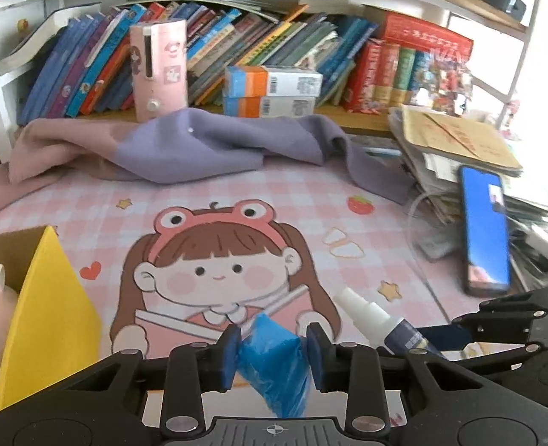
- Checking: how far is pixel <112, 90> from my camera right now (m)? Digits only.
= 0.462
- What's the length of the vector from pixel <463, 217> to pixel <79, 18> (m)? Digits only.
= 0.647
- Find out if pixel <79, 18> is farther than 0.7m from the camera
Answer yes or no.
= no
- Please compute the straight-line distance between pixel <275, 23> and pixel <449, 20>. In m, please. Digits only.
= 0.494
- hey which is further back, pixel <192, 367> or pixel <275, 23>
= pixel <275, 23>
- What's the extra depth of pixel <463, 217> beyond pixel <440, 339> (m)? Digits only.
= 0.151
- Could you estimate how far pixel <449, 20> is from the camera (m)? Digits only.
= 0.584
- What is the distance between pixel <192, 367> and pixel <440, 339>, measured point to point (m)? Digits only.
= 0.169
